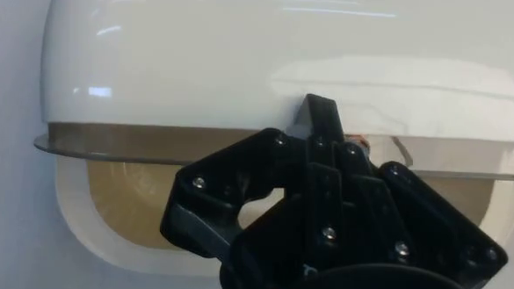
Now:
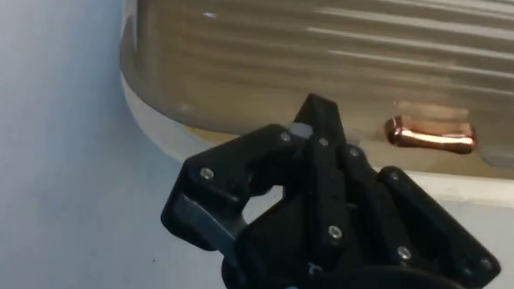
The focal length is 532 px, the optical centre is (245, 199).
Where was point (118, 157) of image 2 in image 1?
[73, 257]
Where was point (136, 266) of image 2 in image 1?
out of view
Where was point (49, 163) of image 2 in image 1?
[9, 268]
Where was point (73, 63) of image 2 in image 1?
[26, 176]
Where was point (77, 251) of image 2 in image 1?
out of view
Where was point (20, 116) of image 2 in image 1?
out of view
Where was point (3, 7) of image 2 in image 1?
out of view
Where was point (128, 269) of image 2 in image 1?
out of view
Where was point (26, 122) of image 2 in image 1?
out of view
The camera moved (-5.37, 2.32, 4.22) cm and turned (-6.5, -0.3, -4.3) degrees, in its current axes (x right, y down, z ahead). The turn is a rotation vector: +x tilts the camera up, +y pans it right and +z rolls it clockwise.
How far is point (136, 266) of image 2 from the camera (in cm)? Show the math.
Match in image 1: out of view, so can't triangulate
Estimated depth: about 54.8 cm
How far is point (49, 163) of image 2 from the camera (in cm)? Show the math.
Match in image 1: (9, 268)
Lens distortion: small
Corrected for the turn = (9, 268) rotated by (6.5, 0.3, 4.3) degrees = (12, 190)
Shift in x = 12 - 49 = -37 px
Pixels from centre = 12 - 245 = -233 px
Depth = (focal length * move right - pixels from centre * move ahead) / shift = (532 * (-5.37) - (-233) * 4.22) / (-37) = (-2856.84 - (-983.26)) / (-37) = -1873.58 / (-37) = 50.6 cm
